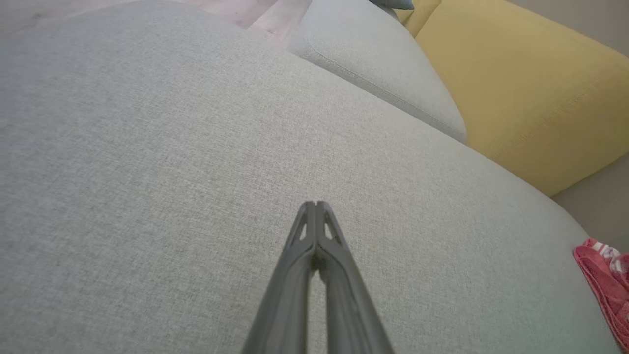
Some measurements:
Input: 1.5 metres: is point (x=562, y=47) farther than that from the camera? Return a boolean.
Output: false
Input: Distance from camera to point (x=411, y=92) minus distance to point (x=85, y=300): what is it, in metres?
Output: Estimated 0.512 metres.
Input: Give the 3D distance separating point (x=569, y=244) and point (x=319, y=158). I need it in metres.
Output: The distance is about 0.493 metres.
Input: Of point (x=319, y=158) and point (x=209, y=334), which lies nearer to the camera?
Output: Point (x=209, y=334) is the nearer one.
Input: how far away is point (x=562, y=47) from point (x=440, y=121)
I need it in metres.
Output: About 0.362 metres apart.
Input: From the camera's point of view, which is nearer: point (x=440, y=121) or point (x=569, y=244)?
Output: Point (x=569, y=244), by the look of it.
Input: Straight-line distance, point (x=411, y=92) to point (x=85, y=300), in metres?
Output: About 0.706 metres, straight-line.
